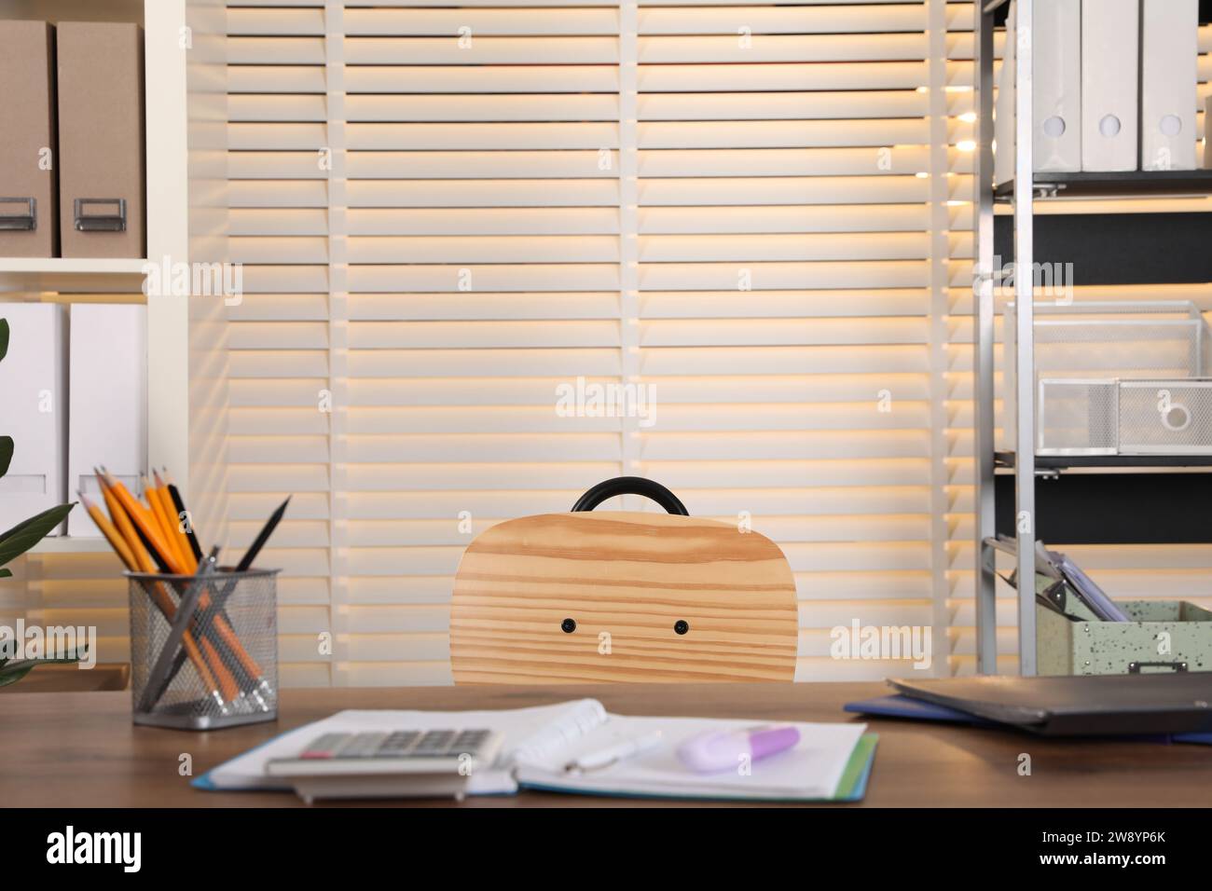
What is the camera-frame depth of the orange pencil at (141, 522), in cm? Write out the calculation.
Edges: (97, 470), (194, 572)
Physical size across the view ≈ 10.8 cm
Size in pixels = sqrt((194 - 97)^2 + (572 - 470)^2) = 141 px
Focal length ≈ 1160 px
Distance from the camera = focal length * physical size / size in pixels = 1160 * 10.8 / 141 = 88.9 cm
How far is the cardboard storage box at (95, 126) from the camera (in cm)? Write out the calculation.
Edges: (101, 23), (100, 258)
Physical size across the view ≈ 36.6 cm
Size in pixels = sqrt((101 - 100)^2 + (258 - 23)^2) = 235 px
Distance from the camera = focal length * physical size / size in pixels = 1160 * 36.6 / 235 = 180.7 cm
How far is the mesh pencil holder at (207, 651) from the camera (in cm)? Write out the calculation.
Edges: (218, 568), (218, 729)
Physical size across the view ≈ 12.1 cm
Size in pixels = 729 - 568 = 161 px
Distance from the camera = focal length * physical size / size in pixels = 1160 * 12.1 / 161 = 87.2 cm
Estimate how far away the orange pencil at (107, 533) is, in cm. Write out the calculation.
Edges: (82, 494), (138, 572)
Physical size across the view ≈ 7.4 cm
Size in pixels = sqrt((138 - 82)^2 + (572 - 494)^2) = 96 px
Distance from the camera = focal length * physical size / size in pixels = 1160 * 7.4 / 96 = 89.4 cm
